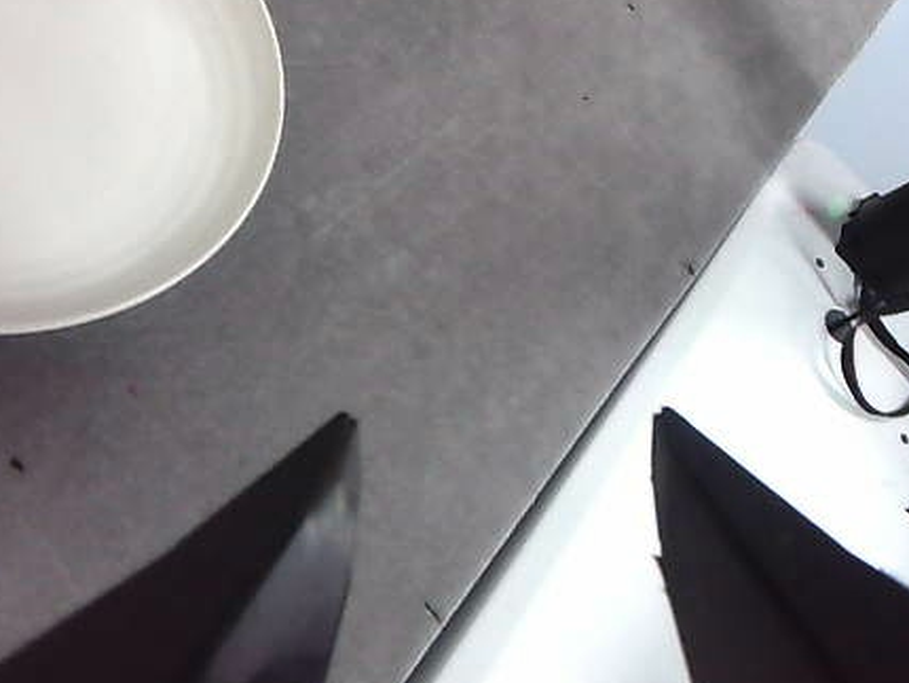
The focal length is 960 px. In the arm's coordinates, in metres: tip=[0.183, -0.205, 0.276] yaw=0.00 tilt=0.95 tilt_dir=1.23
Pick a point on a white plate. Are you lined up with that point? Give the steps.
White plate: pixel (53, 100)
Going straight down, the gripper lands at: (186, 638)
Offset right in the image ≈ -0.080 m
Offset up in the image ≈ 0.172 m
Image right, in the arm's axes = (cos(yaw), sin(yaw)) = (cos(0.00), sin(0.00)) = (1.000, 0.000)
Image up, in the arm's axes = (-sin(yaw), cos(yaw)) = (0.000, 1.000)
Move = offset right × image right + offset up × image up = -0.080 × (1.000, 0.000) + 0.172 × (0.000, 1.000) = (-0.080, 0.172) m
Goal = tip + move = (0.183, -0.205) + (-0.080, 0.172) = (0.103, -0.033) m
Distance to move = √((-0.080)² + 0.172²) = 0.190 m
Lined up (within 0.02 m)? 0.190 ≥ 0.02, so no
